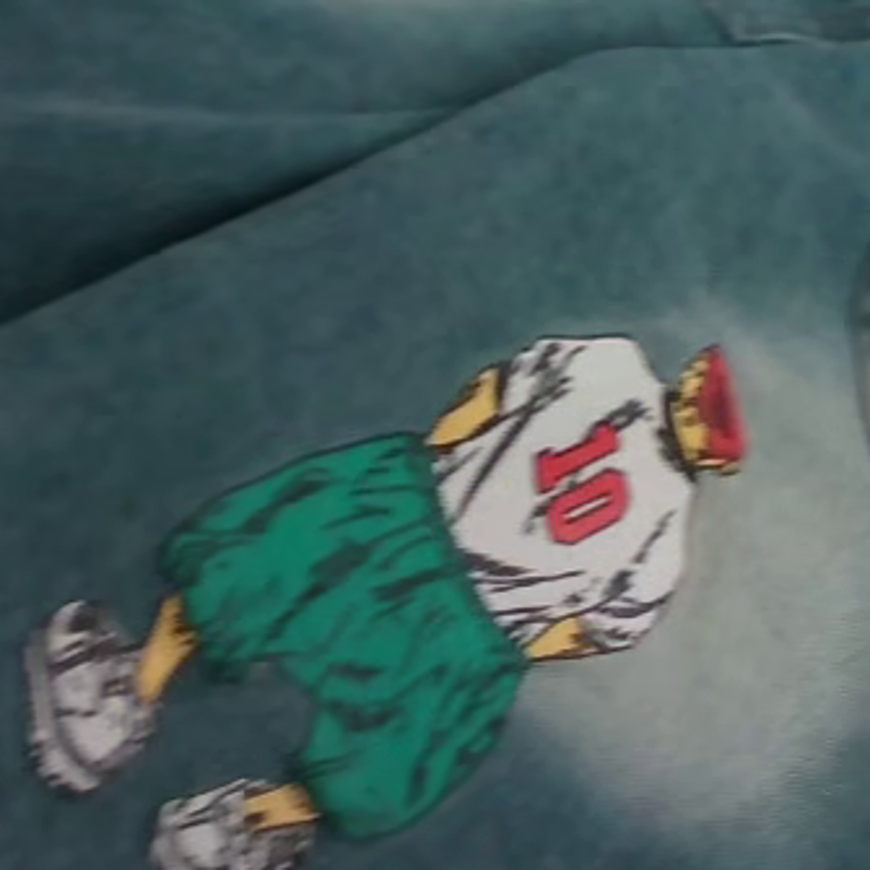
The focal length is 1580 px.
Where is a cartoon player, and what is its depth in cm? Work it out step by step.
Position in the image: (398, 572)
Edge pixels: (327, 453), (476, 762)
Size in pixels = √((476 − 327)² + (762 − 453)²) = 343 px
Actual size ≈ 5.7 cm
Depth = focal length × actual size / size in pixels = 1580 × 5.7 / 343 = 26.3 cm
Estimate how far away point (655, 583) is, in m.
0.304
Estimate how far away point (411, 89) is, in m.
0.313
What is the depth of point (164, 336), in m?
0.238
